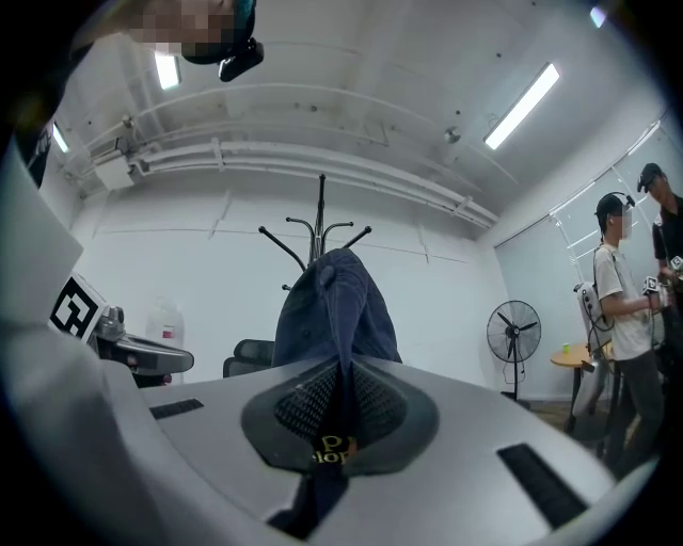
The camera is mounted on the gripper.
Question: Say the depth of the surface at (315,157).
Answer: 148.5 centimeters

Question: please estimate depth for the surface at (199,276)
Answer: 126.5 centimeters

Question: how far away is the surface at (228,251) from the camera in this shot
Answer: 145.0 centimeters

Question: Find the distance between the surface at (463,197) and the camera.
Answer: 191.9 centimeters

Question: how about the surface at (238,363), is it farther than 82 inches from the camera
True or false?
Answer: False

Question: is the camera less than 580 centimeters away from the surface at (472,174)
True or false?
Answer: True

